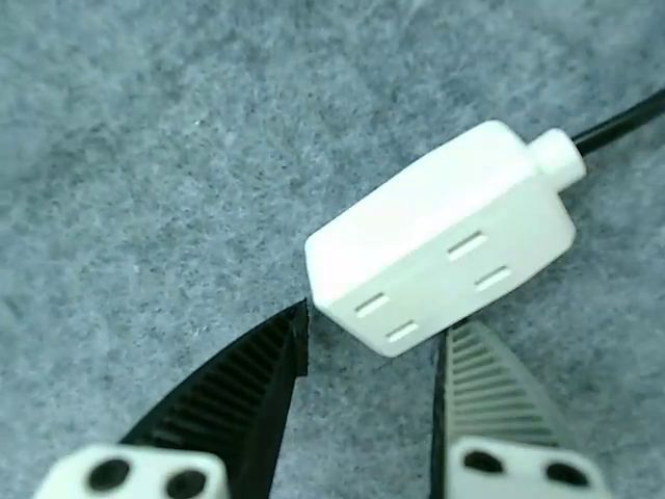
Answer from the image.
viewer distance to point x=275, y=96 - 9.9 centimeters
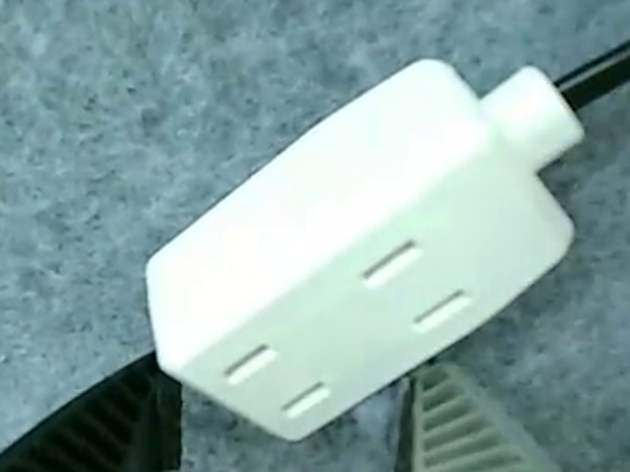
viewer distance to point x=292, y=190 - 9.6 centimeters
